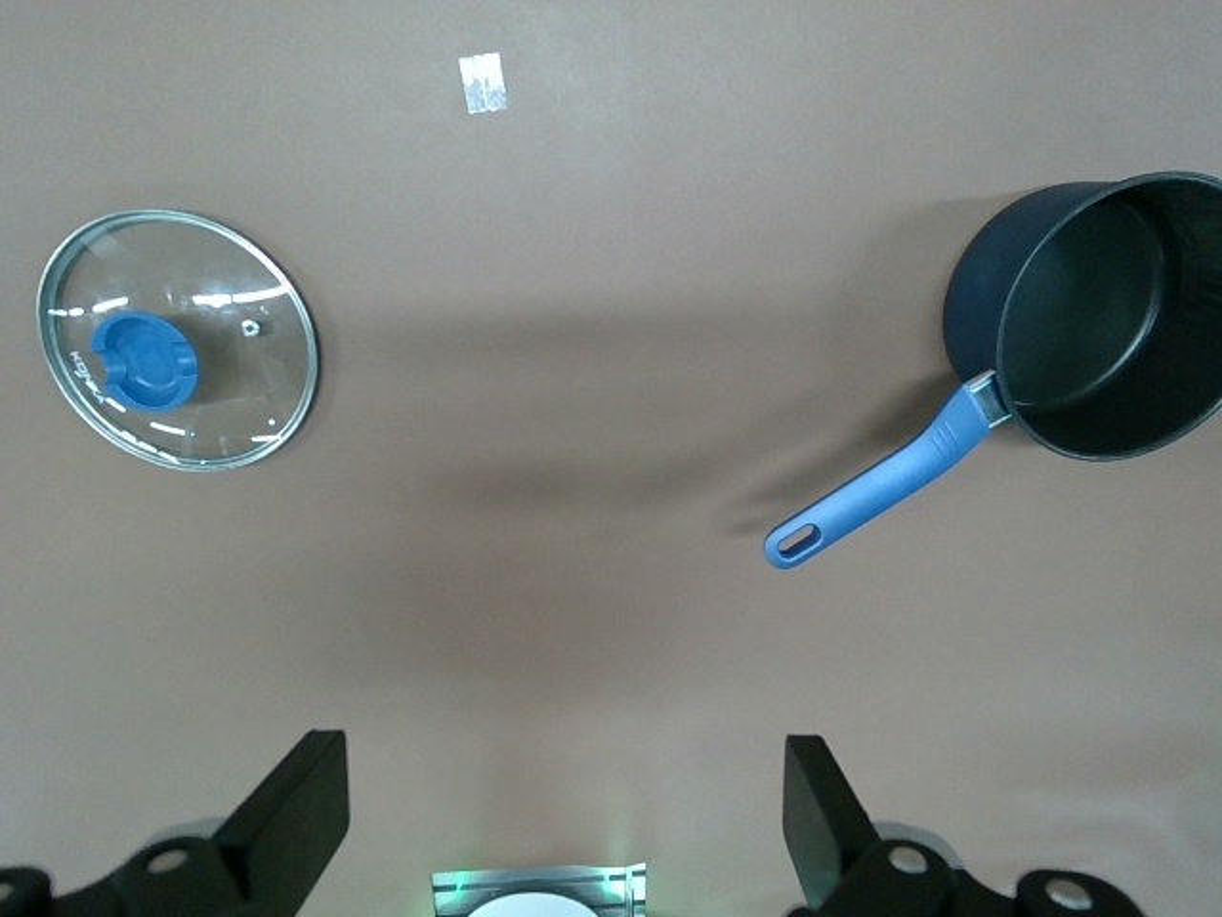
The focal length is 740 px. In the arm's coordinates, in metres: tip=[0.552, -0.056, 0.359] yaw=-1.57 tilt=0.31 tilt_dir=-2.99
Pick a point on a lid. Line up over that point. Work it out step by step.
Lid: pixel (180, 344)
Spot straight below the gripper: (572, 349)
Error right in the image ≈ -0.230 m
Error up in the image ≈ 0.024 m
Image right, in the arm's axes = (cos(yaw), sin(yaw)) = (cos(-1.57), sin(-1.57)) = (0.001, -1.000)
Image up, in the arm's axes = (-sin(yaw), cos(yaw)) = (1.000, 0.001)
Move = error right * image right + error up * image up = -0.230 * (0.001, -1.000) + 0.024 * (1.000, 0.001) = (0.024, 0.230) m
Target = tip + move = (0.552, -0.056) + (0.024, 0.230) = (0.576, 0.174) m
Length of the move = sqrt(0.024^2 + 0.230^2) = 0.231 m
Lined up before the move (within 0.02 m)? 0.231 >= 0.02, so no
